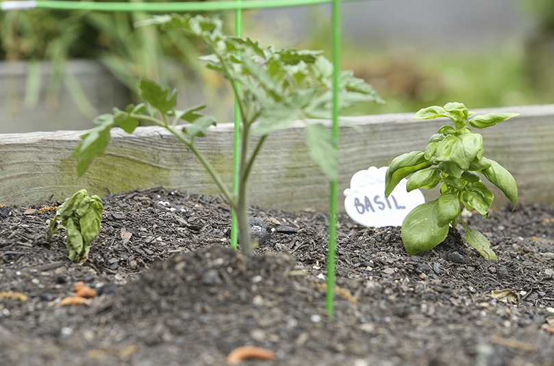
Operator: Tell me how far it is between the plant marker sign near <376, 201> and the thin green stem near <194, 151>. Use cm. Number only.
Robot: 35.4
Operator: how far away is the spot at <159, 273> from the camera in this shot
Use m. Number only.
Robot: 0.769
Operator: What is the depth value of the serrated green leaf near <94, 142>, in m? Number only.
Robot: 0.744
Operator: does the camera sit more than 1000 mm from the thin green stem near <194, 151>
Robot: No.
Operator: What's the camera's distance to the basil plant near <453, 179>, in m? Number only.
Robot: 0.904
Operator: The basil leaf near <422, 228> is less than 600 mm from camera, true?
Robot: No.
